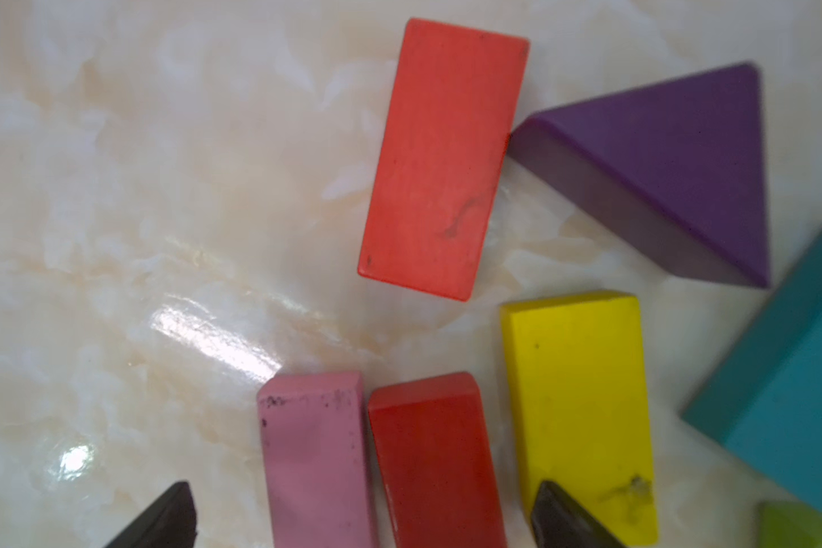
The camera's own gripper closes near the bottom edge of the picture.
The teal brick near [812, 392] — how far ahead of the fingertips along the approach axis? (in centimetres)
1.1 cm.

remaining TCP advance to the pink brick near [309, 406]? (in centimetres)
1.8 cm.

What's the sideways correction so the jaws line up with the teal brick near [812, 392]?
A: right: 10.8 cm
B: left: 10.8 cm
A

How much should the hand move in the plane at right angles to the fingers to point right at the pink brick near [309, 406]? (in centimetres)
Left: 1.6 cm / up: 1.4 cm.

If I want the jaws centered on the teal brick near [812, 392] vertically in the wrist view, how far up or down do I go?
A: down: 2.6 cm
B: up: 2.6 cm
B

